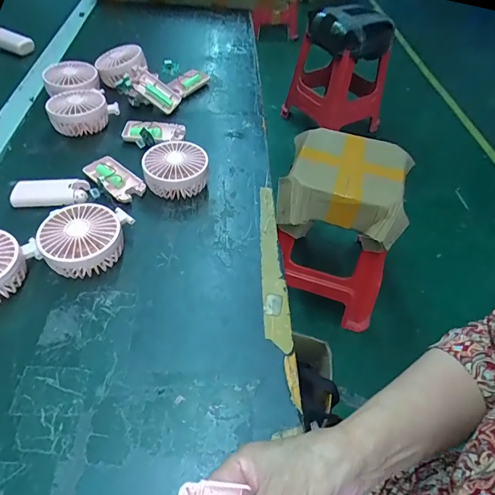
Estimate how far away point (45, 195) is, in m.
0.500
